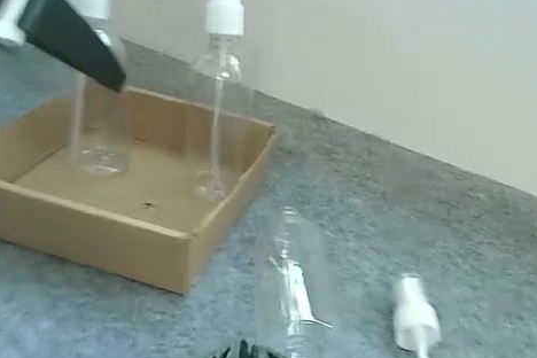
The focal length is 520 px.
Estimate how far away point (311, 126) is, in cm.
47.1
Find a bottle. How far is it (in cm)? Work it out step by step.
Location: (220, 100)
Opposite edges: (188, 89), (251, 91)
Apparent size = sqrt((251 - 188)^2 + (91 - 89)^2) = 63 px
Real size ≈ 3.9 cm
Depth = focal length * real size / apparent size = 520 * 3.9 / 63 = 32.2 cm
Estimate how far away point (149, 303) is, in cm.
27.8
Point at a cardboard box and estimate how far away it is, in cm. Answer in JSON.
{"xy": [137, 225], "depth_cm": 26.0}
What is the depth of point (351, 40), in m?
0.447
